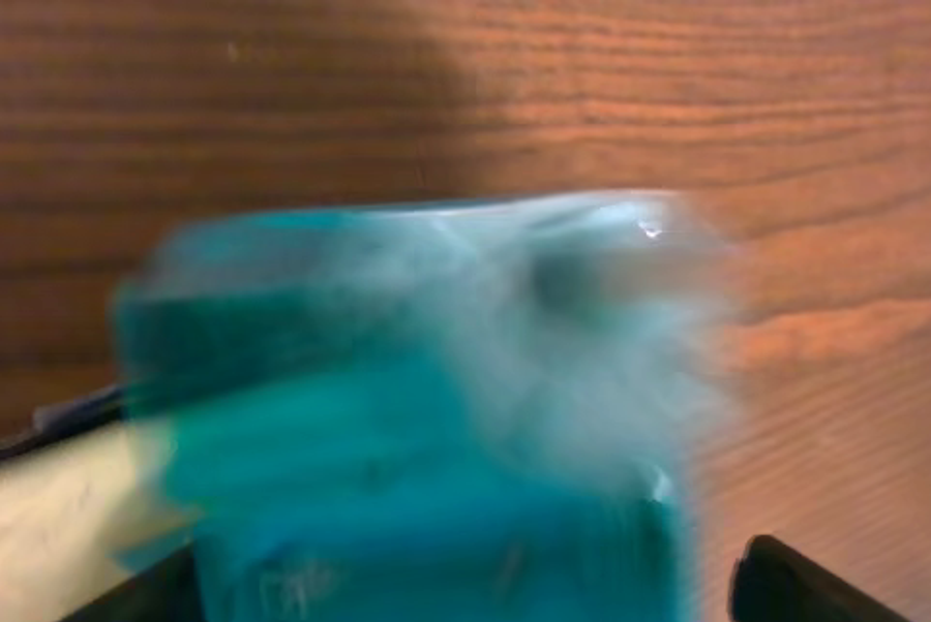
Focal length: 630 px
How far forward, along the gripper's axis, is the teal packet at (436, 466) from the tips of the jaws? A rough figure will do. 5 cm.
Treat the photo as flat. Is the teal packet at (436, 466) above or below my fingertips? Above.
